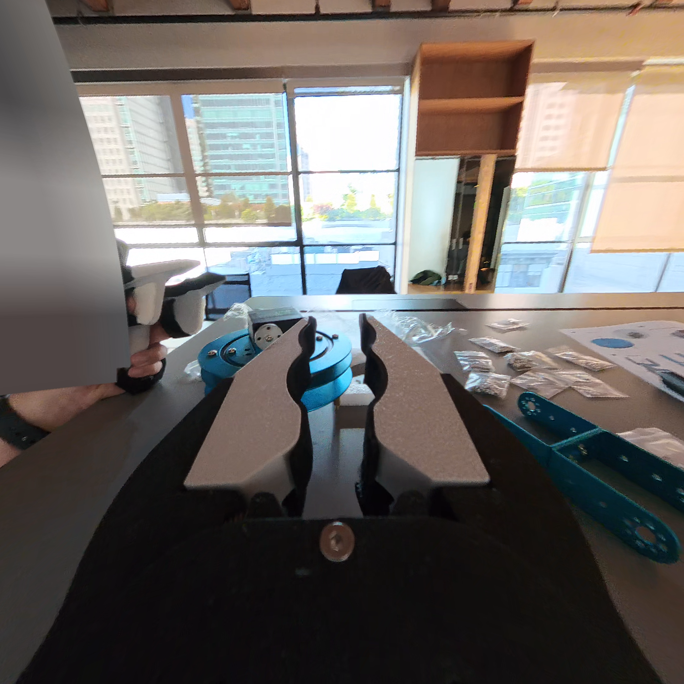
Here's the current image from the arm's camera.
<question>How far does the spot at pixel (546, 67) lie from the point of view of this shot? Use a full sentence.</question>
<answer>Seen from the camera, the spot at pixel (546, 67) lies at a depth of 269.7 cm.</answer>
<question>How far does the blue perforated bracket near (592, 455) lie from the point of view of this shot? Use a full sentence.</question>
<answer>Seen from the camera, the blue perforated bracket near (592, 455) lies at a depth of 21.2 cm.</answer>
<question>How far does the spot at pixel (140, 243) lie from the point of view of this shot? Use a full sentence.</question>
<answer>Seen from the camera, the spot at pixel (140, 243) lies at a depth of 356.9 cm.</answer>
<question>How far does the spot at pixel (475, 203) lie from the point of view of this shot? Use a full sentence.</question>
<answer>Seen from the camera, the spot at pixel (475, 203) lies at a depth of 284.9 cm.</answer>
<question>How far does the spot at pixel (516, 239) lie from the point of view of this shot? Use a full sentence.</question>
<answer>Seen from the camera, the spot at pixel (516, 239) lies at a depth of 353.1 cm.</answer>
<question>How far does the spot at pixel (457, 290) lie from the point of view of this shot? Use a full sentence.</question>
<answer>Seen from the camera, the spot at pixel (457, 290) lies at a depth of 316.4 cm.</answer>
